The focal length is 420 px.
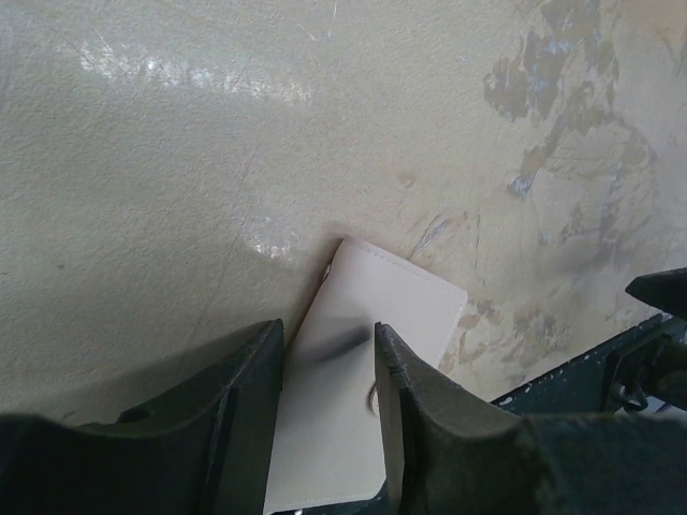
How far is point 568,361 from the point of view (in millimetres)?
329

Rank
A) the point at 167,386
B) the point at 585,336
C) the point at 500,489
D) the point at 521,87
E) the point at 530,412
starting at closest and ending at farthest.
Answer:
the point at 500,489, the point at 167,386, the point at 521,87, the point at 530,412, the point at 585,336

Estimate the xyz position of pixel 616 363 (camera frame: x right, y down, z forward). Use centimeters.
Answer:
(23.9, 9.2, 37.2)

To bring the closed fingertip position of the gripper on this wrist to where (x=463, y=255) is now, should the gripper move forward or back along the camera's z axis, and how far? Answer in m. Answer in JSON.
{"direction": "forward", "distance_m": 0.057}

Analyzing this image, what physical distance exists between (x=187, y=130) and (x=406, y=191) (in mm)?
88

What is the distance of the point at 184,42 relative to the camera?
108 mm

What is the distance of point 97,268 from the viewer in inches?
4.35

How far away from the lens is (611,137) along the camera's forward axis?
0.866ft

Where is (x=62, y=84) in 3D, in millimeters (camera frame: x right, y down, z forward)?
(-66, -41, 95)

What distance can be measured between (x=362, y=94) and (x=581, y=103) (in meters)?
0.155

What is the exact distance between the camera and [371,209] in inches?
6.37

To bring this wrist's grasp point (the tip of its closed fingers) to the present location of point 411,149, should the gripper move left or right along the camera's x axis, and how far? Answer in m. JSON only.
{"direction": "right", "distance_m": 0.032}

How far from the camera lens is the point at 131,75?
10.3 cm

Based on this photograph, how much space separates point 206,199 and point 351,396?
0.296 feet

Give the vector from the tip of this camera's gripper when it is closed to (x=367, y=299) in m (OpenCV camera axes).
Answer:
(0.014, -0.010, 0.006)

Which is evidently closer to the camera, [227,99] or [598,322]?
[227,99]

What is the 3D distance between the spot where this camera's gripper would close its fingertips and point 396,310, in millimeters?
31

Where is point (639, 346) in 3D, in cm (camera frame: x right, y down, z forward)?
(27.8, 8.2, 39.8)

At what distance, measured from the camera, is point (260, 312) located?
14.5 cm

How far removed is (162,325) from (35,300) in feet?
0.107

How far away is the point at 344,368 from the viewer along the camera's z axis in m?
0.156

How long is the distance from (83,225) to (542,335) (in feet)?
0.909

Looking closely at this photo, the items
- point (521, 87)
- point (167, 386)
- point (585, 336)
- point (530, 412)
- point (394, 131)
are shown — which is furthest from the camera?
point (585, 336)

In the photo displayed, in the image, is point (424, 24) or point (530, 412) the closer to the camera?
point (424, 24)

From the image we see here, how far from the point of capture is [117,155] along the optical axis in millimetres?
106

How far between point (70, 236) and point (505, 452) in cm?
11.1
